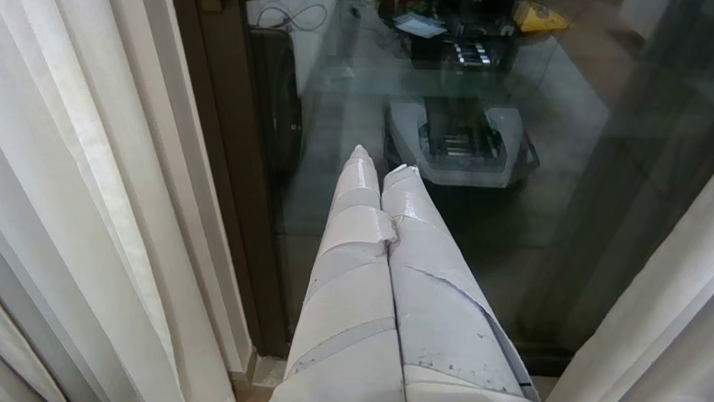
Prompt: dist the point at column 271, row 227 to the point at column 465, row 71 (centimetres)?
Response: roughly 51 centimetres

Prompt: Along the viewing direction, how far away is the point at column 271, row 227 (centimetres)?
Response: roughly 99 centimetres

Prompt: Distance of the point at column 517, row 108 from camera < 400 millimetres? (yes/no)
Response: no

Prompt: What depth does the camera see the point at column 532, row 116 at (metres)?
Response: roughly 0.81 metres

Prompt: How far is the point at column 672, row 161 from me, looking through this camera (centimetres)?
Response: roughly 85 centimetres

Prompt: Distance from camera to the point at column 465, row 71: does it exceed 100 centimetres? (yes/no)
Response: no

